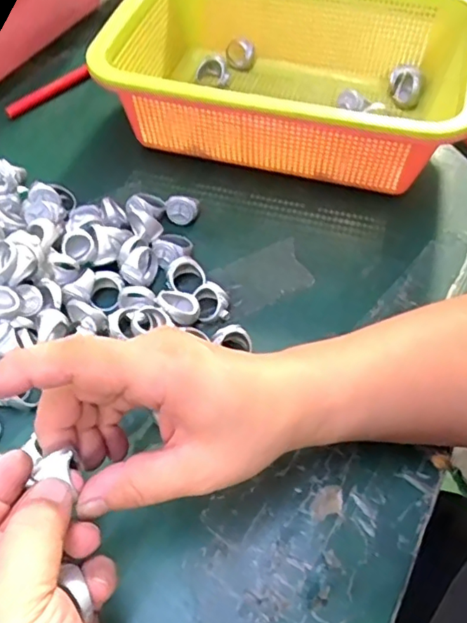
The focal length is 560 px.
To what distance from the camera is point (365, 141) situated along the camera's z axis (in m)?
0.375

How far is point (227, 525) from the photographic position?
0.905ft

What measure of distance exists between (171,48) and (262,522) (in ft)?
1.312

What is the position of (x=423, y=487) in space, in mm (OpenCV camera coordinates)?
(100, 93, 291)

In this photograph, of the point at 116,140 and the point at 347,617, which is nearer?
the point at 347,617

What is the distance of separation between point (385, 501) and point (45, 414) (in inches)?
6.95

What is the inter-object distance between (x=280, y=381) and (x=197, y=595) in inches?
4.41

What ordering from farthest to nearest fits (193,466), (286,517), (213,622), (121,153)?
(121,153) > (286,517) > (213,622) > (193,466)

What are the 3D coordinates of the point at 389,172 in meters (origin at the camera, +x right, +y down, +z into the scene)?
(0.107, -0.096, 0.396)

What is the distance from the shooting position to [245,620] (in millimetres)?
249

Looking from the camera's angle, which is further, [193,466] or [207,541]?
[207,541]

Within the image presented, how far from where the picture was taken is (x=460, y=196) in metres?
0.432

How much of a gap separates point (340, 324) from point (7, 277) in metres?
0.205

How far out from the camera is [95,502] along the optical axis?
22.1 centimetres

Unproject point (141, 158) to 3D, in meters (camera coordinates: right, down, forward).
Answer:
(-0.073, -0.121, 0.447)

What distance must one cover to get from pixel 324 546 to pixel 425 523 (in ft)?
0.177

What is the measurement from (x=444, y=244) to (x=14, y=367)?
1.018 ft

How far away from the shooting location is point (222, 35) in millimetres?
499

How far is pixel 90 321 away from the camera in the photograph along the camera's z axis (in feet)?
1.080

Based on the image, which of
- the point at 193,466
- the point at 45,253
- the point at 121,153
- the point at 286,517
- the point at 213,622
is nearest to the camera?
the point at 193,466

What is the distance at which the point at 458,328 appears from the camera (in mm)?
283

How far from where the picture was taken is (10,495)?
0.224m

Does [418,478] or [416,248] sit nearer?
[418,478]
